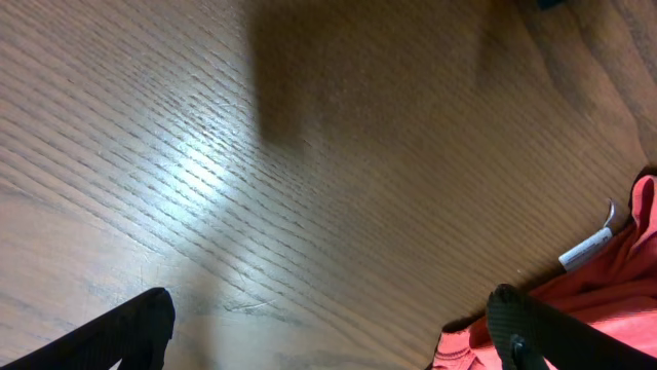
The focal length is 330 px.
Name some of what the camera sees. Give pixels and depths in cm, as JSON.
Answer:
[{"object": "white label", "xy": [585, 250], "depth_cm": 19.5}]

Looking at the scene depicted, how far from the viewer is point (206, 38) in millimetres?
135

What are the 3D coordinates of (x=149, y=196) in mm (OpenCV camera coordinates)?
(-87, 5, 160)

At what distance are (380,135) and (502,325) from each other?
0.10m

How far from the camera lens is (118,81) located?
0.453 feet

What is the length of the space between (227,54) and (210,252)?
99 mm

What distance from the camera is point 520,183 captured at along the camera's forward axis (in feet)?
0.57

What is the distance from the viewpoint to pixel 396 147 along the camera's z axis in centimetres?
16.0

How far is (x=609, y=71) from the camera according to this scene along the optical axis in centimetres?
15.4

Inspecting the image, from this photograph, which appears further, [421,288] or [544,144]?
[421,288]

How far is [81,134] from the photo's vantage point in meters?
0.14

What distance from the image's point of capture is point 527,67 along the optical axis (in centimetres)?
15.0

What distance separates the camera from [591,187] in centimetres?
17.8

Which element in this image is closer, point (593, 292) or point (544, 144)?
point (544, 144)

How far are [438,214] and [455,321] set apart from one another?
0.264ft

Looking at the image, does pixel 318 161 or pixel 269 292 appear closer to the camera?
pixel 318 161

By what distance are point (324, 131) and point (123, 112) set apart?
0.09 metres

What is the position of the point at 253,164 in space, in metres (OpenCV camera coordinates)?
(-0.037, -0.010, 0.158)
